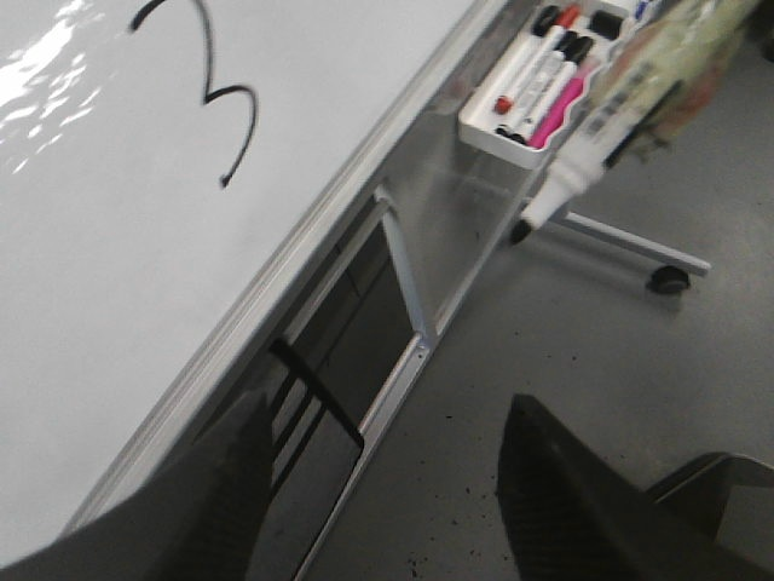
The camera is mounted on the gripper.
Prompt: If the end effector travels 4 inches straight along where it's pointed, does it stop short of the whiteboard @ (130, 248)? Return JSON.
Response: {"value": true}

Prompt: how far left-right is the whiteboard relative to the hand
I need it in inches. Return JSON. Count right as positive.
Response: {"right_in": -4.5}

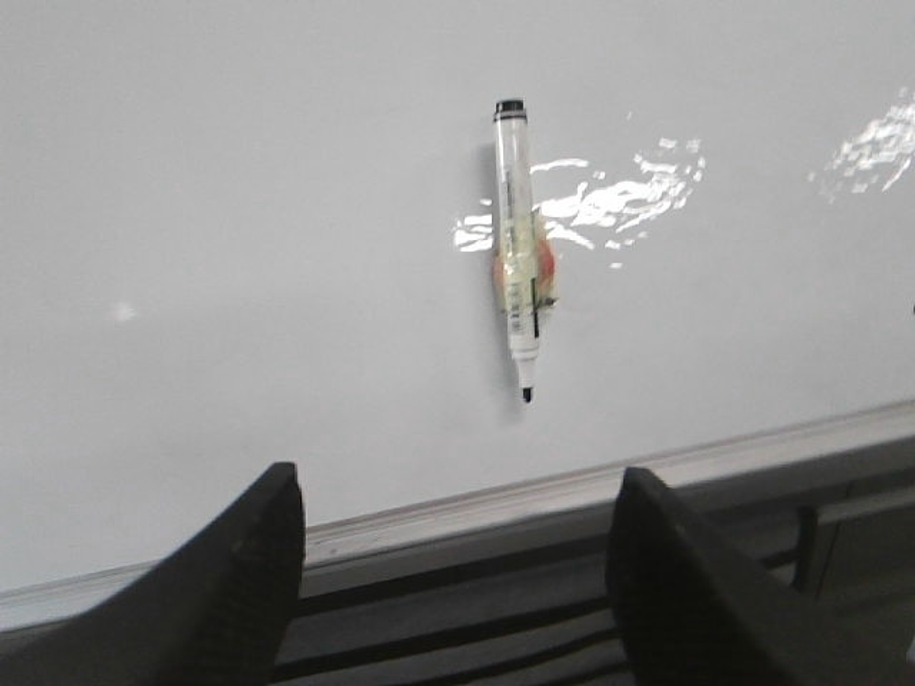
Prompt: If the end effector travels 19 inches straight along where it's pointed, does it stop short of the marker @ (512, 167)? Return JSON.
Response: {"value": false}

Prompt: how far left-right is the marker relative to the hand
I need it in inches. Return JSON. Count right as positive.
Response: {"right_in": 1.1}

